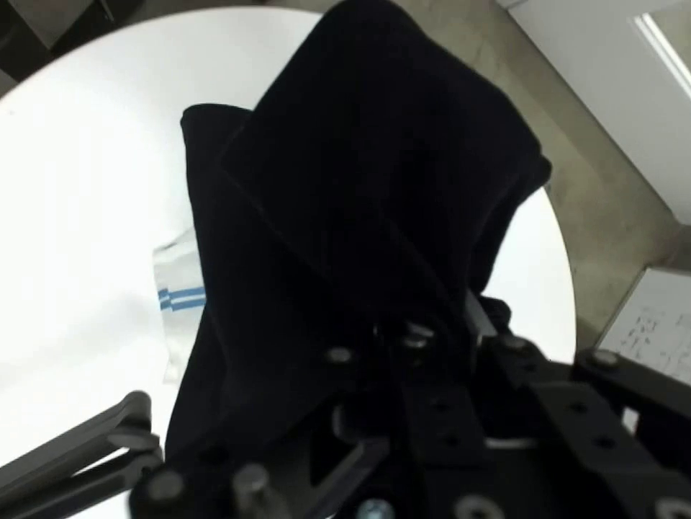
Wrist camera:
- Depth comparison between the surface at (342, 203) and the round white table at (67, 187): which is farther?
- The round white table at (67, 187)
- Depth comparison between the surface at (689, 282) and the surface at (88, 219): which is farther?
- The surface at (689, 282)
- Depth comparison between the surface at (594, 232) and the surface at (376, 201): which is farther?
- The surface at (594, 232)
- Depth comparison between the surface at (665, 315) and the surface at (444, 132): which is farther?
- The surface at (665, 315)
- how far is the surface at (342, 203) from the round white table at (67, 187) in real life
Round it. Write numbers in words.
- Fifty-one centimetres
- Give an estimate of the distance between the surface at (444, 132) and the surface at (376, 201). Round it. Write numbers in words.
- Three centimetres
